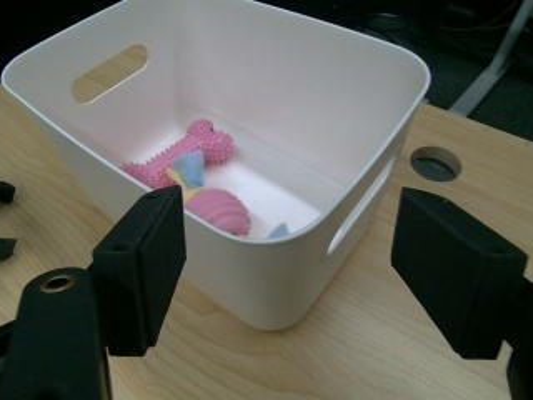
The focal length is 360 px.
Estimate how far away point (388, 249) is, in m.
0.311
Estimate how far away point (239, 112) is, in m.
0.383
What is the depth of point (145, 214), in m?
0.083
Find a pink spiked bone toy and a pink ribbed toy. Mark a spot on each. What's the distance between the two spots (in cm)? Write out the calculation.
Pink spiked bone toy: pixel (177, 154), depth ≈ 34.9 cm
Pink ribbed toy: pixel (220, 207), depth ≈ 29.5 cm
Difference across the image ≈ 6.9 cm
Depth difference = 34.9 − 29.5 = 5.4 cm
Straight-line distance = √(difference across the image² + depth difference²) = √(6.9² + 5.4²) = 8.8 cm
